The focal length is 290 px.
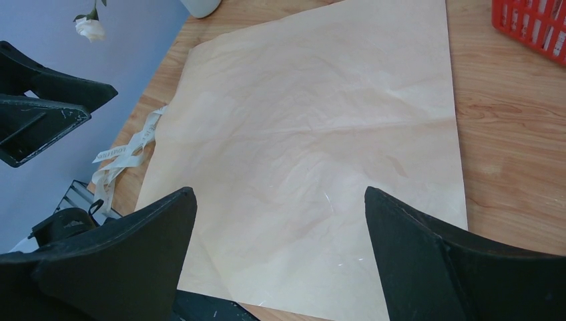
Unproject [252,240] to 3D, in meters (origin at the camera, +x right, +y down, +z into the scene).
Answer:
(-0.042, 0.124, 0.437)

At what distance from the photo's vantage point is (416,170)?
1.214ft

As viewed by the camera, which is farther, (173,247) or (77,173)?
(77,173)

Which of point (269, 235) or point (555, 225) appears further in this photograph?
point (269, 235)

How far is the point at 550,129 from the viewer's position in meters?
0.324

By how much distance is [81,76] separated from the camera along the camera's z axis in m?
0.654

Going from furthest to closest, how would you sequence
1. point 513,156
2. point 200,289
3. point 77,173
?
1. point 77,173
2. point 200,289
3. point 513,156

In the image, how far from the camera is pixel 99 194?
2.011 feet

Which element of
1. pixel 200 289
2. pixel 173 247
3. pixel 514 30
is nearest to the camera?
pixel 173 247

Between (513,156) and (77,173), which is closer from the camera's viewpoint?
(513,156)

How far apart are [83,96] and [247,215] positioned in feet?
0.889

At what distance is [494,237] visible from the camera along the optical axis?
0.310 m

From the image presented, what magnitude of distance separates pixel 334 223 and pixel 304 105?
20.7 cm

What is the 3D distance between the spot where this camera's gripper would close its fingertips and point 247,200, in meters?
0.326

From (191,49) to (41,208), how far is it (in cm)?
52.7

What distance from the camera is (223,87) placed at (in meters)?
0.590

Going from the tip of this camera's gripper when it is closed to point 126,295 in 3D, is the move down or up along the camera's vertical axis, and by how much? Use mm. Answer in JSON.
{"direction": "down", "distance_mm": 23}

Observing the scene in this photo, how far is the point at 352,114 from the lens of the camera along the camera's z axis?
17.40 inches

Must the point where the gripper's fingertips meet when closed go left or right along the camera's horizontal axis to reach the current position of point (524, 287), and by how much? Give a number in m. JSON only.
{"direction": "right", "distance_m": 0.050}

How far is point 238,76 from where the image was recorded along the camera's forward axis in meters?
0.584

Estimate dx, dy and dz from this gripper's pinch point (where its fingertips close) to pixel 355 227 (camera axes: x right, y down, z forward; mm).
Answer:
(105, 72, 228)

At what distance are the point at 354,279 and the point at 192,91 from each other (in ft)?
1.615

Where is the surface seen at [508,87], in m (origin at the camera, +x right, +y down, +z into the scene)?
(0.291, -0.091, 0.360)

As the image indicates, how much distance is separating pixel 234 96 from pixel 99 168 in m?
0.394

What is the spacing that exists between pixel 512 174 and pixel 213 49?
1.962 feet

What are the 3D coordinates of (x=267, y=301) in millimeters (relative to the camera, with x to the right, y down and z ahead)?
(-17, 196, 392)

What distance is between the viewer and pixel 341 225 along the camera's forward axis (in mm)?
386
